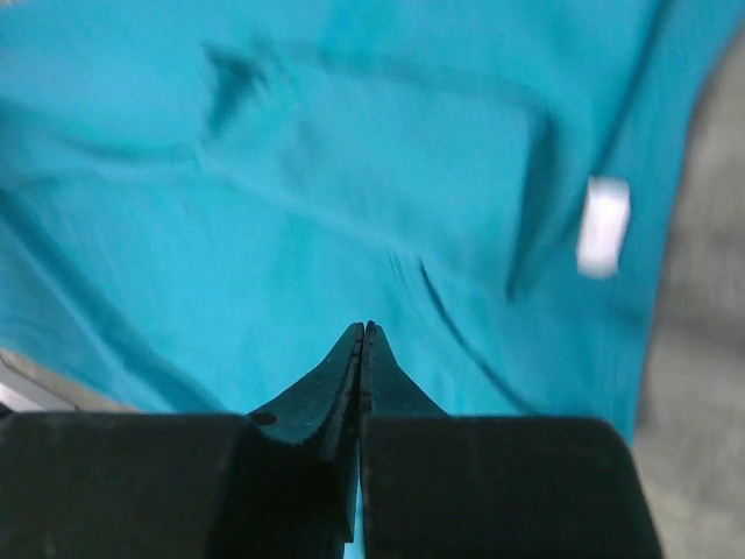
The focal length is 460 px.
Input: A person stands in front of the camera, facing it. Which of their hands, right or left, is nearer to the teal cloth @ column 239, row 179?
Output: right
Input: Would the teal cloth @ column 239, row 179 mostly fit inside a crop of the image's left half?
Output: yes
